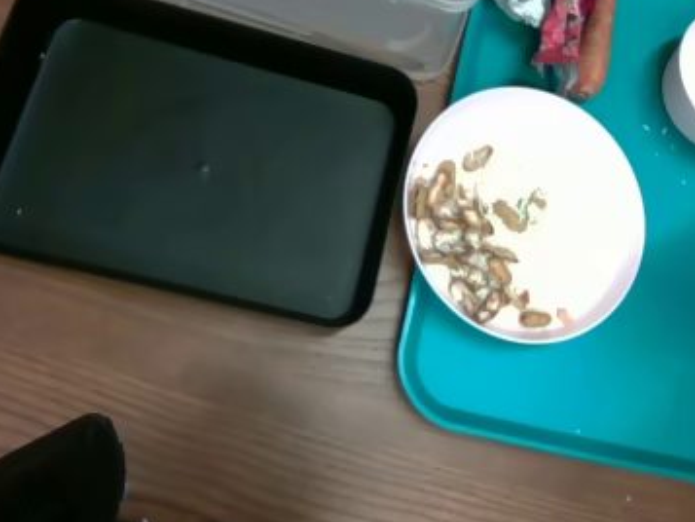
Prompt: Someone sharing the camera's viewpoint is told to glance toward the black tray at x=180, y=149. With 12 o'clock straight ahead, should they glance nearer 3 o'clock or 9 o'clock?
Response: 9 o'clock

Prompt: If the image is split into two equal columns numbered 0 and 1 from the right, which holds the white bowl at x=561, y=156, column 1 or column 0?
Response: column 0

